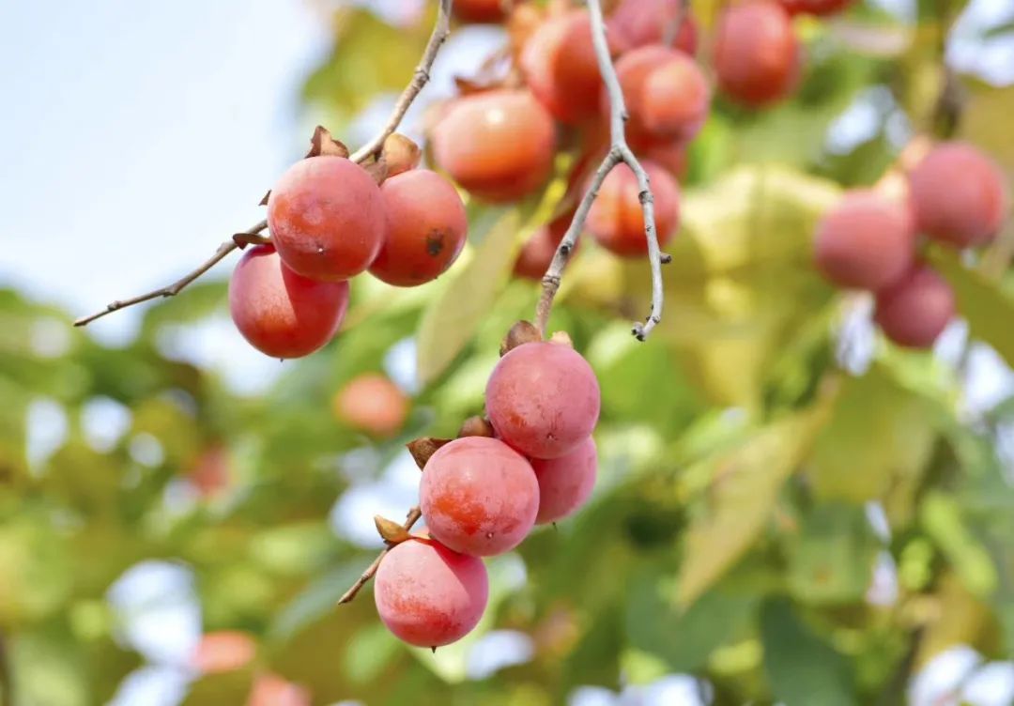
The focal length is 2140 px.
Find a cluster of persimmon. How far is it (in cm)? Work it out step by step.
Pixel: (493, 490)
Endpoints: (402, 639), (578, 353)
Span in pixels = √((578 − 402)² + (639 − 353)²) = 336 px
Actual span ≈ 10.2 cm
Depth = focal length × actual span ÷ span in pixels = 2140 × 10.2 ÷ 336 = 65.0 cm
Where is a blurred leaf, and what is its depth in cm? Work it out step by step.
Pixel: (743, 499)
Endpoints: (677, 601), (825, 400)
Span in pixels = √((825 − 677)² + (601 − 400)²) = 250 px
Actual span ≈ 11.4 cm
Depth = focal length × actual span ÷ span in pixels = 2140 × 11.4 ÷ 250 = 97.6 cm
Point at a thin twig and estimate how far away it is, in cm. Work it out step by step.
Pixel: (177, 283)
Endpoints: (74, 324), (267, 226)
Span in pixels = √((267 − 74)² + (324 − 226)²) = 216 px
Actual span ≈ 6.7 cm
Depth = focal length × actual span ÷ span in pixels = 2140 × 6.7 ÷ 216 = 66.4 cm
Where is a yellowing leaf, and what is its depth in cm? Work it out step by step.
Pixel: (466, 299)
Endpoints: (419, 377), (518, 213)
Span in pixels = √((518 − 419)² + (377 − 213)²) = 192 px
Actual span ≈ 7.5 cm
Depth = focal length × actual span ÷ span in pixels = 2140 × 7.5 ÷ 192 = 83.6 cm
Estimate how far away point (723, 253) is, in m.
1.03
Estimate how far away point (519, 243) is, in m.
0.87
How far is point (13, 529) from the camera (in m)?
1.19
